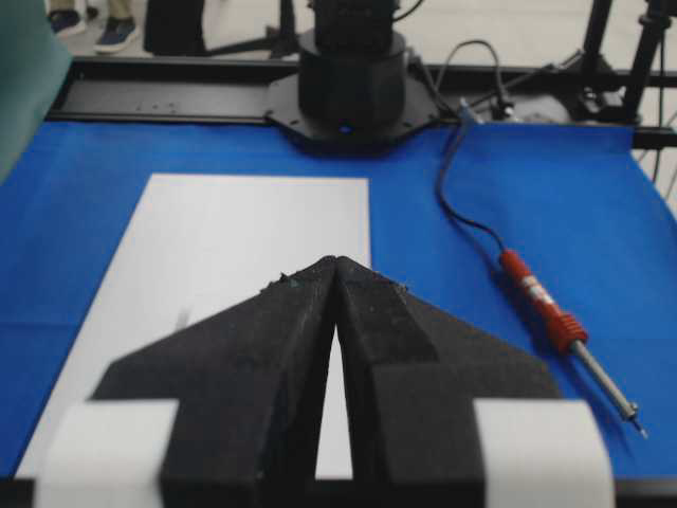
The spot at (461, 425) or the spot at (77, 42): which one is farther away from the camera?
The spot at (77, 42)
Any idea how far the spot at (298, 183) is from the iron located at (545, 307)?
Approx. 0.264 metres
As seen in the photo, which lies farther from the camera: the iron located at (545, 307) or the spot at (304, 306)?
The iron located at (545, 307)
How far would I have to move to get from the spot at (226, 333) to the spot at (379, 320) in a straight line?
Approx. 0.025 metres
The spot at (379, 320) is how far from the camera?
Approx. 0.102 metres
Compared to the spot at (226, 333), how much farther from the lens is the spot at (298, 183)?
Approx. 0.541 metres
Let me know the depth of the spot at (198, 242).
Approx. 0.551 metres
